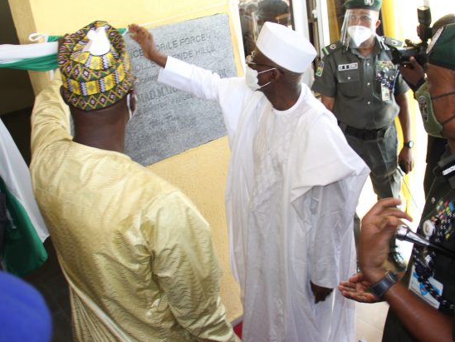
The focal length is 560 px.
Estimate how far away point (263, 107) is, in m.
2.106
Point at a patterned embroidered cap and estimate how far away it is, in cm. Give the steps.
Location: (95, 67)
Opposite edges: (94, 110), (95, 22)
Apparent size = sqrt((95 - 94)^2 + (110 - 22)^2) = 88 px
Physical size: about 23.2 cm
Depth = focal length * physical size / apparent size = 560 * 23.2 / 88 = 147.6 cm
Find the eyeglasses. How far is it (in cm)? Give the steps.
Location: (254, 65)
Opposite edges: (245, 57), (284, 72)
Apparent size = sqrt((284 - 245)^2 + (72 - 57)^2) = 42 px
Physical size: about 15.2 cm
Depth = focal length * physical size / apparent size = 560 * 15.2 / 42 = 202.7 cm
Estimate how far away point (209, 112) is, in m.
2.331
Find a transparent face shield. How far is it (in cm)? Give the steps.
Location: (359, 28)
Opposite edges: (349, 47), (367, 9)
Apparent size = sqrt((367 - 349)^2 + (47 - 9)^2) = 42 px
Physical size: about 21.5 cm
Depth = focal length * physical size / apparent size = 560 * 21.5 / 42 = 286.7 cm
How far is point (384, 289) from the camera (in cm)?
139.5
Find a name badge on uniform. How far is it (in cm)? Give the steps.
Location: (423, 290)
Opposite edges: (410, 275), (439, 302)
Apparent size = sqrt((439 - 410)^2 + (302 - 275)^2) = 40 px
Physical size: about 10.1 cm
Depth = focal length * physical size / apparent size = 560 * 10.1 / 40 = 141.4 cm
